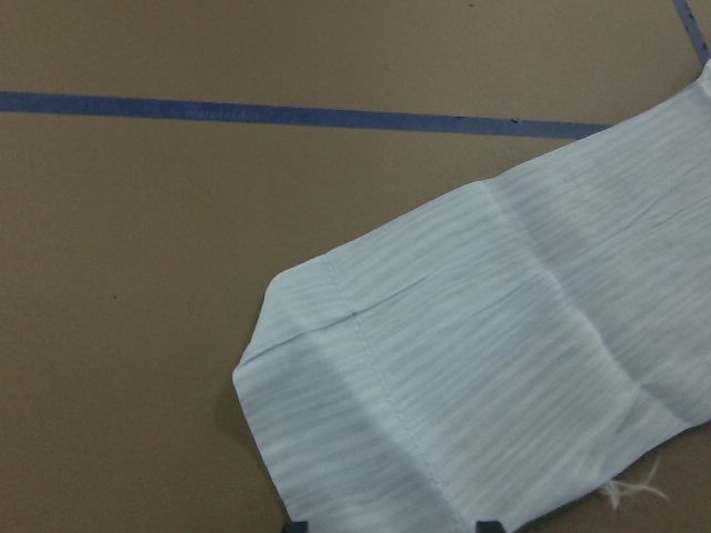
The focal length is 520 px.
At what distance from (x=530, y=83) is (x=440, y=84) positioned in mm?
49

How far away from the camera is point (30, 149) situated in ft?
0.645

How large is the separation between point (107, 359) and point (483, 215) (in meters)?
0.155

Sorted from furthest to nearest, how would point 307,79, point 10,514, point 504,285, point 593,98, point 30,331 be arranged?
1. point 593,98
2. point 307,79
3. point 504,285
4. point 30,331
5. point 10,514

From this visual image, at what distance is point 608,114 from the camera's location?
263 mm

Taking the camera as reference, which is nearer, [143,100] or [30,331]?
[30,331]

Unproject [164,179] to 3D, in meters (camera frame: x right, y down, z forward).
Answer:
(-0.075, -0.035, 0.202)

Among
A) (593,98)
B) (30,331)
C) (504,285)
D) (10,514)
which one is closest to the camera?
(10,514)

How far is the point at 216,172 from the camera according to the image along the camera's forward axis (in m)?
0.207

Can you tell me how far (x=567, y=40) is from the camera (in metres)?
0.281

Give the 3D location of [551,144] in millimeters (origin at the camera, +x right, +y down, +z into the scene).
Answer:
(94, -60, 248)

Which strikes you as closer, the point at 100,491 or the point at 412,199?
the point at 100,491

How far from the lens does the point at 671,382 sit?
20.4 centimetres

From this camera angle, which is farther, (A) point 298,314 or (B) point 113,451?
(A) point 298,314

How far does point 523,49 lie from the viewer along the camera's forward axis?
10.68 inches

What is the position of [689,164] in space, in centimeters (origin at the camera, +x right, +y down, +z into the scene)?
(16.6, -5.2, 25.7)

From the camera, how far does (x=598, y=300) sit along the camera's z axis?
21.2cm

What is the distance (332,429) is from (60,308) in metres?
0.101

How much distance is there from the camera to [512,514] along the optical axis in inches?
6.77

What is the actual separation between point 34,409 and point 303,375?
8.5cm

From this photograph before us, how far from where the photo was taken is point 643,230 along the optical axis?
0.234 meters

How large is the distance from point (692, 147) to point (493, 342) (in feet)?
0.538

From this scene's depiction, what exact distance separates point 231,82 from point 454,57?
11.2cm
